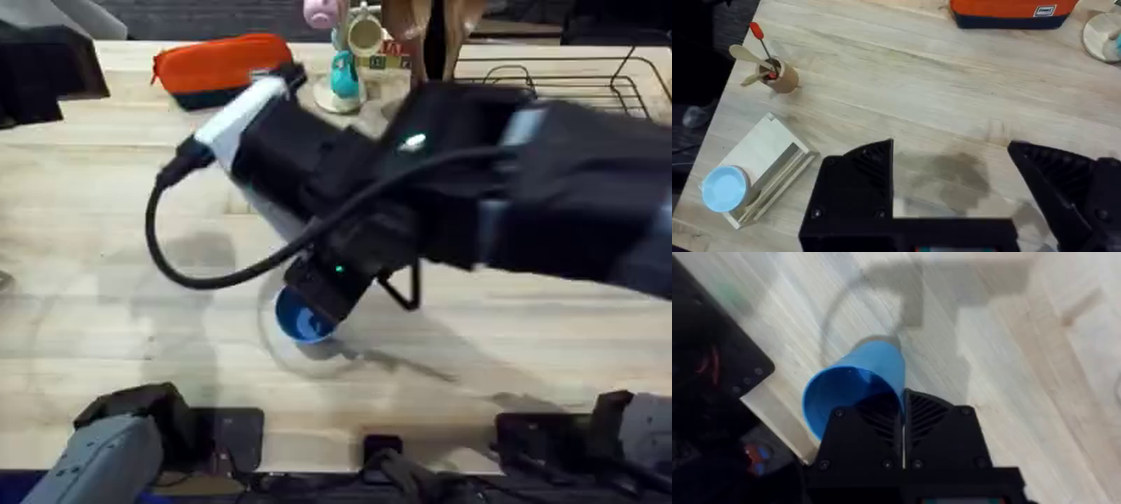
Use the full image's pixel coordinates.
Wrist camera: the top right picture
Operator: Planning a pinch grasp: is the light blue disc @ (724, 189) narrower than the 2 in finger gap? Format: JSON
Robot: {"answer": false}
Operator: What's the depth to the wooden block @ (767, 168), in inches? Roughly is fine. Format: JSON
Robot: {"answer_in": 18}
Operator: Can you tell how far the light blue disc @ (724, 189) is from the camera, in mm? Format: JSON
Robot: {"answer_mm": 435}
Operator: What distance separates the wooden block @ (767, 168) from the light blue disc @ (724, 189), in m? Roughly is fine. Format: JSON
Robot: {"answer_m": 0.07}
